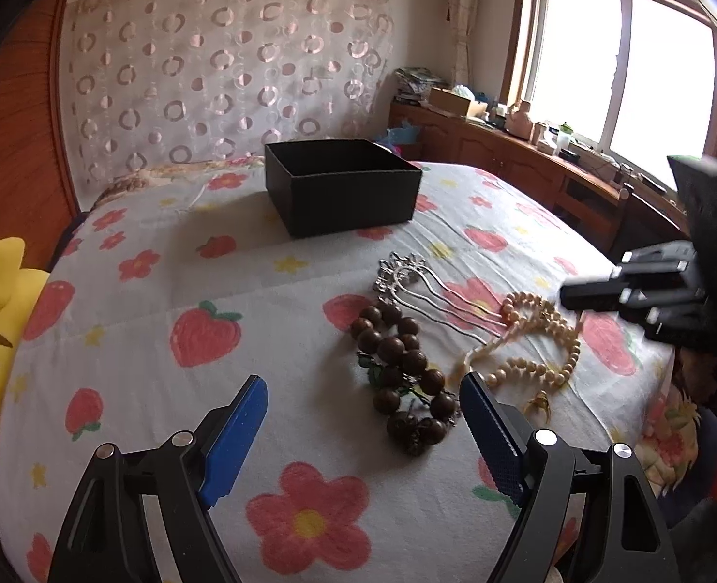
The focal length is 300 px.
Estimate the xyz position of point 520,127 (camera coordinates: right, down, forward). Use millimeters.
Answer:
(945, -975, 1373)

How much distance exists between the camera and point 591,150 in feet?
3.759

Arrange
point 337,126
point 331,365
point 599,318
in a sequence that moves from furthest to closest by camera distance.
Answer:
point 337,126, point 599,318, point 331,365

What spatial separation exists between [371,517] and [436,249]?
223 millimetres

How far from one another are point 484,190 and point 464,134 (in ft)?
4.671

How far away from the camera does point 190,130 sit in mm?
1532

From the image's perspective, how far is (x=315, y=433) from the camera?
0.430 feet

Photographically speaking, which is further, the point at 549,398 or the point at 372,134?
the point at 372,134

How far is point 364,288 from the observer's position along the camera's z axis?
0.214 meters

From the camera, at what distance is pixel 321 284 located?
0.698 ft

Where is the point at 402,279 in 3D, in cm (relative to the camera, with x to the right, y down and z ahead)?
(3.3, -0.9, 22.0)

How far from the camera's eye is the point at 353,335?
17.2 centimetres

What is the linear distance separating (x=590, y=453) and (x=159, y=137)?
223.1 cm

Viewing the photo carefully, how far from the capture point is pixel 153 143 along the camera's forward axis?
4.754ft

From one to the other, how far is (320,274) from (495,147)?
5.187ft

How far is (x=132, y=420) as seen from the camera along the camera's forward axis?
0.115 meters

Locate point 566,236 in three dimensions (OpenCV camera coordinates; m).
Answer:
(0.298, -0.082, 0.348)

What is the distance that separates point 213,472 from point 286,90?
2.181 metres

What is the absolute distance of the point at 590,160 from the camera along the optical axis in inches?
45.14

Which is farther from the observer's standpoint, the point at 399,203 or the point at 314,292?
the point at 399,203

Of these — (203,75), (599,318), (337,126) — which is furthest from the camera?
(337,126)

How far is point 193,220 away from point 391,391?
10.30 inches

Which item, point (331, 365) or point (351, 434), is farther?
point (331, 365)
